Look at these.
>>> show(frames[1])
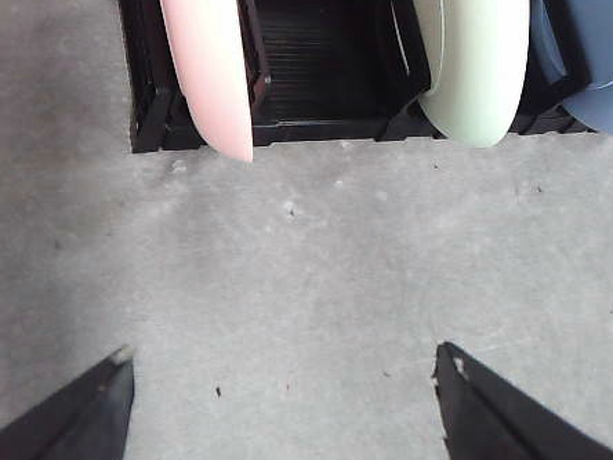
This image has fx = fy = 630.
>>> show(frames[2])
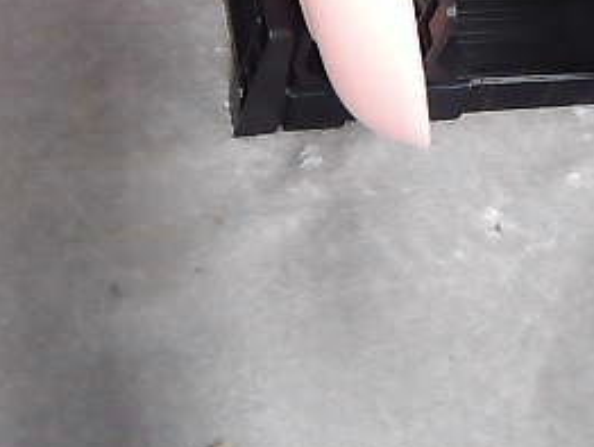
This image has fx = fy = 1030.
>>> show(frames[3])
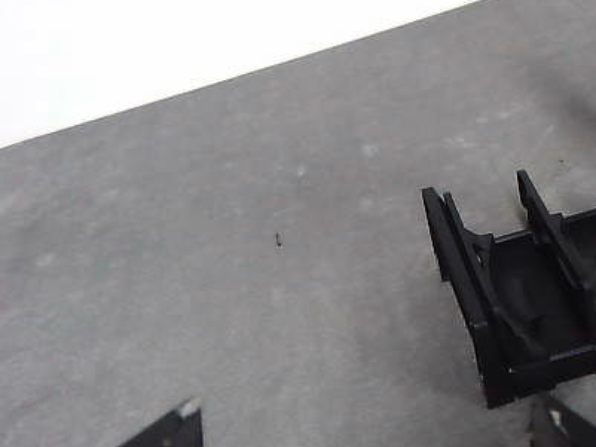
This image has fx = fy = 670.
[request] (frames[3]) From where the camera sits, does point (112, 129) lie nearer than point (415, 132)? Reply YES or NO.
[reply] NO.
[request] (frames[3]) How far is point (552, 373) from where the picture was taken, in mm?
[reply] Roughly 374mm.
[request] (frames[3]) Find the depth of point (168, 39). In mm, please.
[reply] Roughly 736mm.
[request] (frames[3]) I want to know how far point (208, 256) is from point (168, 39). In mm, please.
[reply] Roughly 289mm.
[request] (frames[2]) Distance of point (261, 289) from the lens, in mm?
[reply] Roughly 378mm.
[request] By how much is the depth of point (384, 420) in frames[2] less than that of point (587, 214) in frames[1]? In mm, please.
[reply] 142mm.
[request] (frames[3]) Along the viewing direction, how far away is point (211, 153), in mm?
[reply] Roughly 665mm.
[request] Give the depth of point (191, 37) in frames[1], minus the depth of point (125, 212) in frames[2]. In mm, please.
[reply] -128mm.
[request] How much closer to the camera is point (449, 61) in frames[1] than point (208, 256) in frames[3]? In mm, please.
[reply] 219mm.
